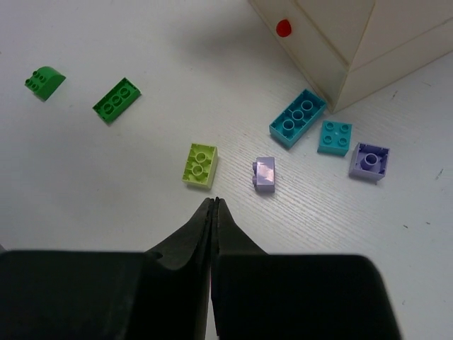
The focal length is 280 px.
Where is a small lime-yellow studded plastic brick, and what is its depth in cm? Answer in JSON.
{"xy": [200, 168], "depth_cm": 32.7}
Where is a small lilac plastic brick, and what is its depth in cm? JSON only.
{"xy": [263, 180], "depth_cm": 29.4}
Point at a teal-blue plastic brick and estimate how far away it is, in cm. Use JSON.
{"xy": [304, 111], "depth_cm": 32.0}
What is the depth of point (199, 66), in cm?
38.9
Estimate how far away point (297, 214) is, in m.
0.308
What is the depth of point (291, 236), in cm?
30.3
